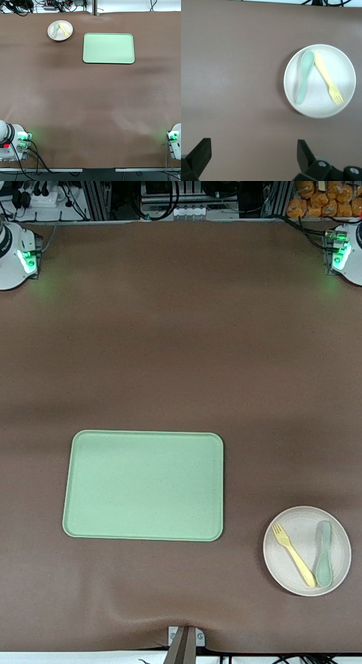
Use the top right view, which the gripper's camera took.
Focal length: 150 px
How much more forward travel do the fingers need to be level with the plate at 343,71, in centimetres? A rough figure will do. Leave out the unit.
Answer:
26
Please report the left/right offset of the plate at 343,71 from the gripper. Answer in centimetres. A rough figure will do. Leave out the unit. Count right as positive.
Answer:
24
